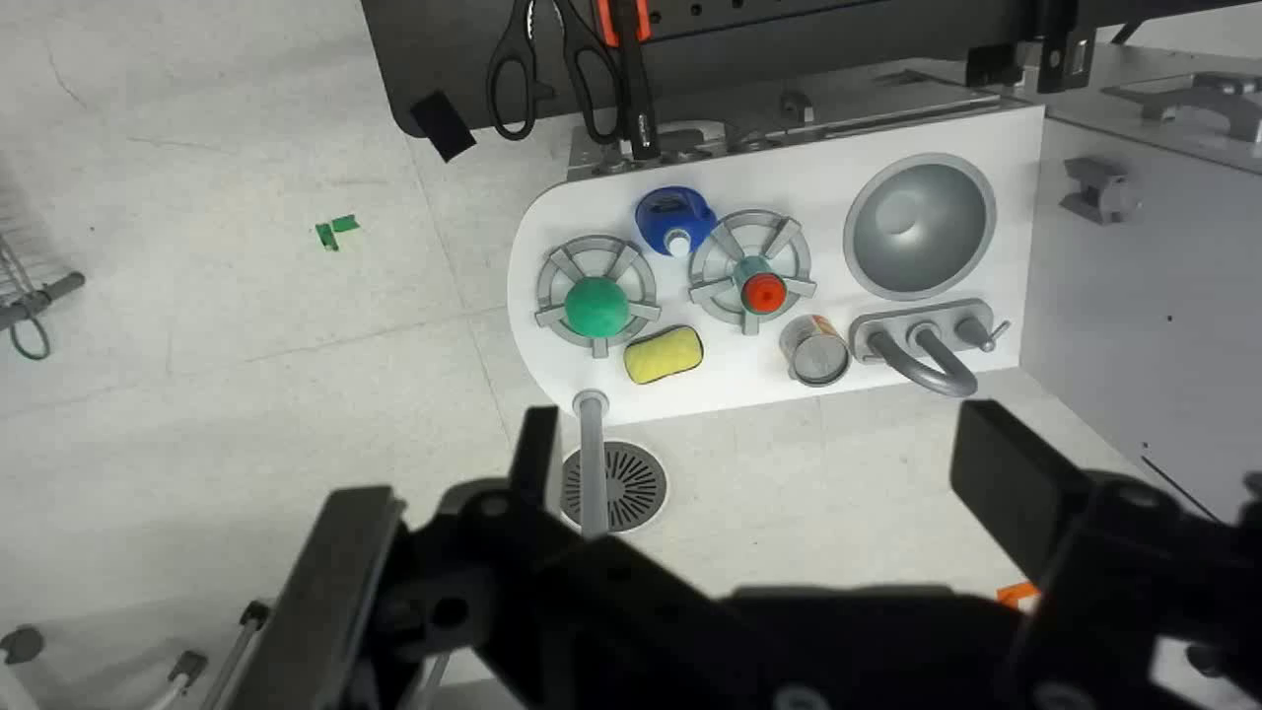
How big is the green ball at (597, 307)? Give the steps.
Actual size ~ 6.8 cm
Opposite edges: (565, 307), (627, 307)
Apparent size = 627 - 565 = 62 px
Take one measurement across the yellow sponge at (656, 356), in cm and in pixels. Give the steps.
Actual size ~ 9.1 cm
Opposite edges: (625, 367), (700, 342)
Apparent size = sqrt((700 - 625)**2 + (367 - 342)**2) = 79 px
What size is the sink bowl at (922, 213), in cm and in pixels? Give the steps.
Actual size ~ 16.5 cm
Opposite edges: (845, 227), (994, 227)
Apparent size = 994 - 845 = 149 px
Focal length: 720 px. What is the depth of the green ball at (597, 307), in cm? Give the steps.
Depth = focal length * actual size / apparent size = 720 * 6.8 / 62 = 79.0 cm
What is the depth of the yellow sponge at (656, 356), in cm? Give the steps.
Depth = focal length * actual size / apparent size = 720 * 9.1 / 79 = 82.9 cm
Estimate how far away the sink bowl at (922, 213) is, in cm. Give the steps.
Depth = focal length * actual size / apparent size = 720 * 16.5 / 149 = 79.7 cm
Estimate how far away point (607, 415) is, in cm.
89.2
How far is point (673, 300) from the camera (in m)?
0.830
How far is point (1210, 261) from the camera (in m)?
0.623
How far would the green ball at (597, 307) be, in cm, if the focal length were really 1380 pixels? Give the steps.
Depth = focal length * actual size / apparent size = 1380 * 6.8 / 62 = 151.4 cm
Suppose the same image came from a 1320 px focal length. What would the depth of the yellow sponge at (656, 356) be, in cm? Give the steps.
Depth = focal length * actual size / apparent size = 1320 * 9.1 / 79 = 152.1 cm
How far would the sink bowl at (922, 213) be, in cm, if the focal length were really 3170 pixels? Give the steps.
Depth = focal length * actual size / apparent size = 3170 * 16.5 / 149 = 351.0 cm
